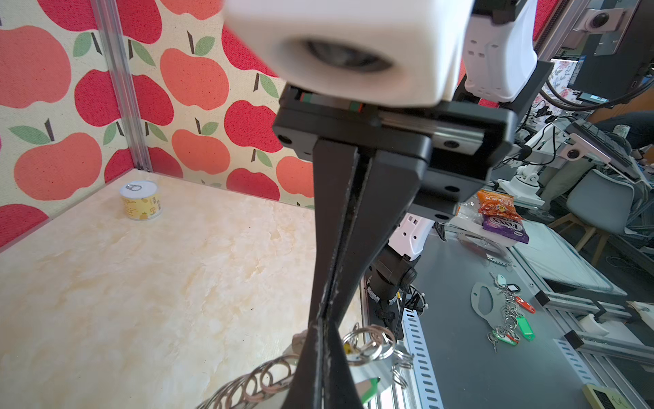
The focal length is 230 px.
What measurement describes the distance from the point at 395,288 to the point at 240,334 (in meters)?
0.315

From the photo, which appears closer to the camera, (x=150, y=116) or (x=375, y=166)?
(x=375, y=166)

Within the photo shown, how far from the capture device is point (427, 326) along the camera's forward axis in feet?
1.632

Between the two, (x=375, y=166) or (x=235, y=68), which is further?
(x=235, y=68)

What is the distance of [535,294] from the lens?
64.5 cm

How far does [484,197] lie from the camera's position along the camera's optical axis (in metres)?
0.819

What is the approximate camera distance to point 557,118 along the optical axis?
520 millimetres

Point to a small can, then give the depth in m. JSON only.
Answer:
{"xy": [140, 200], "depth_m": 0.535}

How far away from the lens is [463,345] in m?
0.478

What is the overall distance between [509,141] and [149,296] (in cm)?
55.0

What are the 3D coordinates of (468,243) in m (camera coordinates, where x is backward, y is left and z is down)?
(-0.770, -0.495, 0.134)

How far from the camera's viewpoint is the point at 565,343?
53.4cm

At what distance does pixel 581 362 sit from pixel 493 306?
177 mm

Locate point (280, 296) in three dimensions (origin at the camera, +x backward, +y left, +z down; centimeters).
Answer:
(-47.9, 8.5, 18.8)

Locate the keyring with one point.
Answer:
(368, 342)

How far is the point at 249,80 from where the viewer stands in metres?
0.617

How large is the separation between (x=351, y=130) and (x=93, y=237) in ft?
2.143

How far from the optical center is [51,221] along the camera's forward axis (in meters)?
0.505

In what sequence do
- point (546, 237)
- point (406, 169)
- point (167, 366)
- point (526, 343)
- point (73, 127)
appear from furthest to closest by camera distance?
point (546, 237) → point (73, 127) → point (526, 343) → point (167, 366) → point (406, 169)
